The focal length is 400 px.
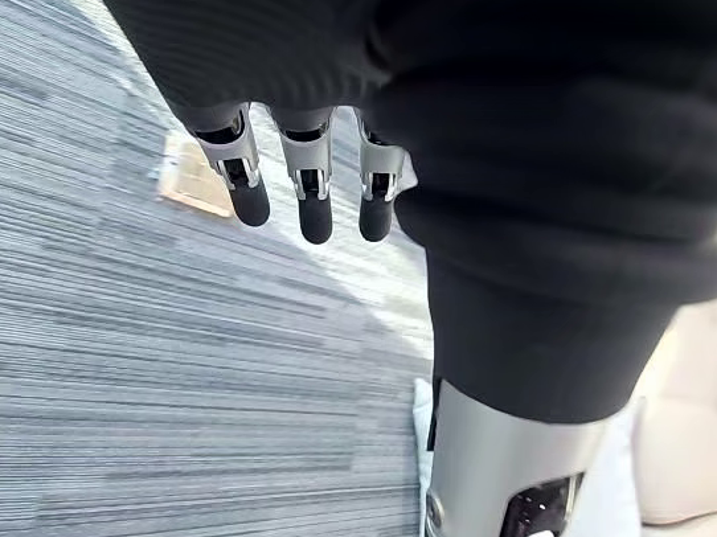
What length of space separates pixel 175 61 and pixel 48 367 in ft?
1.740

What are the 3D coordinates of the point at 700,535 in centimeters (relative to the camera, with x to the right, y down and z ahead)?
(63.6, 49.6, 66.7)

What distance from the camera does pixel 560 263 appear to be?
0.049 metres

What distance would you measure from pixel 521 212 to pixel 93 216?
0.591 meters

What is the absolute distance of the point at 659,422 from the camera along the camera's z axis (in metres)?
0.671

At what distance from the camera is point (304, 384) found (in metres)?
0.643

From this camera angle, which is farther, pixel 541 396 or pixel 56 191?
pixel 56 191

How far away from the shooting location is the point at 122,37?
579 millimetres

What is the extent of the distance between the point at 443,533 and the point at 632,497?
735 mm

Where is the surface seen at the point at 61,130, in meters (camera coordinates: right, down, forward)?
(-0.356, -0.165, 0.525)

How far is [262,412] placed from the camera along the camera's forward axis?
0.600 m

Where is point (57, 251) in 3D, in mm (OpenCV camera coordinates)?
(-350, -18, 503)

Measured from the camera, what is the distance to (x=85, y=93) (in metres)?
0.545

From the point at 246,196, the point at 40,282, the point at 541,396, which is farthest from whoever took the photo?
the point at 40,282

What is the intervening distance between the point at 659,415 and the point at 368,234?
0.777m

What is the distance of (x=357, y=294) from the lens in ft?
2.385

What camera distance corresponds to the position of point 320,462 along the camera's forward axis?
0.634 meters

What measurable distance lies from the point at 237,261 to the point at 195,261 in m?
0.058

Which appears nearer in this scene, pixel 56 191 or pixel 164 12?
pixel 164 12

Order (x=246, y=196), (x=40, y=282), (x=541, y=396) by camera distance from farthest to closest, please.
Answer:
(x=40, y=282) > (x=246, y=196) > (x=541, y=396)

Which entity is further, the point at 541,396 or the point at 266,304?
the point at 266,304

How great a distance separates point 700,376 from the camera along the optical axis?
742mm

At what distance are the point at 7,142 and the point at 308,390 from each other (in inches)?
19.20
